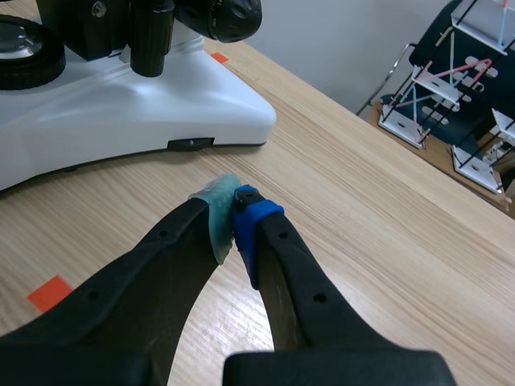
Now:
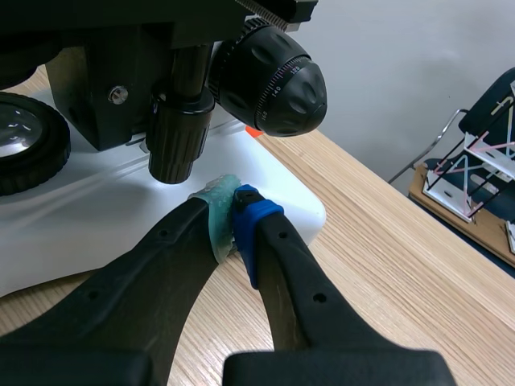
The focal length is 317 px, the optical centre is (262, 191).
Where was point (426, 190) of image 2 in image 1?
[382, 123]
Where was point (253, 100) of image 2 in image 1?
[204, 11]
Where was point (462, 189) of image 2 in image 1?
[412, 119]
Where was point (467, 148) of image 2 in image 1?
[415, 78]
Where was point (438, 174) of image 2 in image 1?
[392, 106]
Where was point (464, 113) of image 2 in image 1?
[413, 47]
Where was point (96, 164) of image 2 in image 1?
[88, 69]
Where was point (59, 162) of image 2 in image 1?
[60, 65]
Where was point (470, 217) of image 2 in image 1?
[420, 143]
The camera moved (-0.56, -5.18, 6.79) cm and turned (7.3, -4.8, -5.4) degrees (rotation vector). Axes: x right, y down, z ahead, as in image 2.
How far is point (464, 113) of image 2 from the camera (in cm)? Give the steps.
Match in image 1: (413, 47)
Lens distortion: small
Without the rotation = (413, 47) rotated by (-7.3, 4.8, 5.4) degrees = (450, 104)
Parallax in x = 450 - 464 = -14 px
Pixels from centre = 450 - 262 = 188 px
Depth = (focal length * move right - pixels from centre * move ahead) / parallax = (317 * (-0.56) - 188 * 6.79) / (-14) = (-177.52 - 1276.52) / (-14) = -1454.04 / (-14) = 103.9 cm
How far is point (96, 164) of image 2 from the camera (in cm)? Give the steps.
Match in image 1: (88, 69)
Lens distortion: small
Without the rotation = (88, 69) rotated by (-7.3, 4.8, 5.4) degrees = (137, 104)
Parallax in y = 104 - 164 = -60 px
Pixels from centre = 104 - 191 = -87 px
Depth = (focal length * move down - pixels from centre * move ahead) / parallax = (317 * (-5.18) - (-87) * 6.79) / (-60) = (-1642.06 - (-590.73)) / (-60) = -1051.33 / (-60) = 17.5 cm
